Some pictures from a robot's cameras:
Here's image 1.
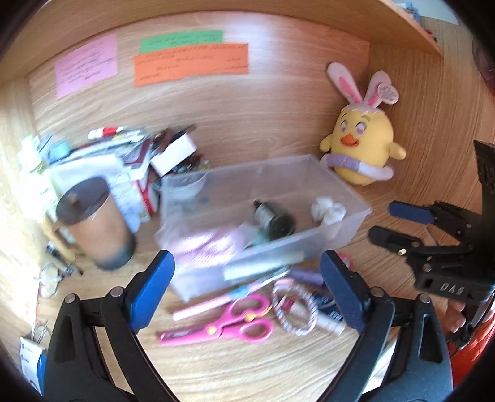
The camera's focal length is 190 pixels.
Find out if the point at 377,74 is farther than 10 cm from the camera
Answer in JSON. {"value": true}
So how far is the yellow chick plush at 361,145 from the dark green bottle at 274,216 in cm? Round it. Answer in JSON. {"value_cm": 23}
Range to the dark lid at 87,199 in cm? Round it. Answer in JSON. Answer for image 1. {"value_cm": 17}
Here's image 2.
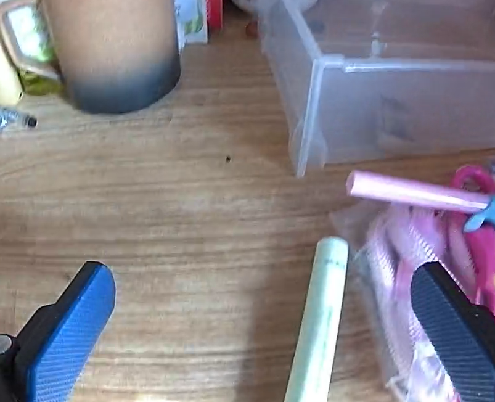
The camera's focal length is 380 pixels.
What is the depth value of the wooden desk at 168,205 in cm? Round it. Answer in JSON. {"value_cm": 20}
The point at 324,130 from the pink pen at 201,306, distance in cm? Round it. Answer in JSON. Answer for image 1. {"value_cm": 45}
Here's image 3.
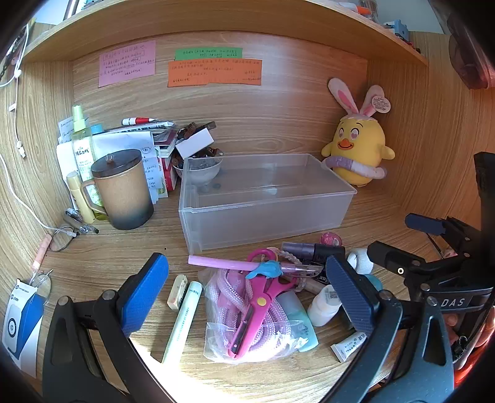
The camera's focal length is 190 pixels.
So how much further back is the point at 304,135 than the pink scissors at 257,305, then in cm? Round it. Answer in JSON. {"value_cm": 31}
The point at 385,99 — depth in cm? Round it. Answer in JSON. {"value_cm": 34}
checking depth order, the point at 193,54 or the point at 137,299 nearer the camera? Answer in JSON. {"value": "point at 137,299"}
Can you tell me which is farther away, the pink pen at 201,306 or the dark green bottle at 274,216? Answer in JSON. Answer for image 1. {"value": "dark green bottle"}
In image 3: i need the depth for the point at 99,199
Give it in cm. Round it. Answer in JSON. {"value_cm": 26}
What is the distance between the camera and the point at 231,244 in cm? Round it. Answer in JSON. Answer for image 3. {"value_cm": 26}
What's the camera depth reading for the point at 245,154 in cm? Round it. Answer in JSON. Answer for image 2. {"value_cm": 23}
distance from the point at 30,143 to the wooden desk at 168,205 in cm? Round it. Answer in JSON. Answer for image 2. {"value_cm": 12}
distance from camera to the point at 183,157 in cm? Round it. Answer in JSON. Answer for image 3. {"value_cm": 35}
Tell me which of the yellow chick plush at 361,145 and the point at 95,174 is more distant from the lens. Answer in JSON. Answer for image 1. {"value": "yellow chick plush at 361,145"}
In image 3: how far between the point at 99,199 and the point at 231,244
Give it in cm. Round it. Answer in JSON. {"value_cm": 25}
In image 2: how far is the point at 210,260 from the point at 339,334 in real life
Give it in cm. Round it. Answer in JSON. {"value_cm": 7}
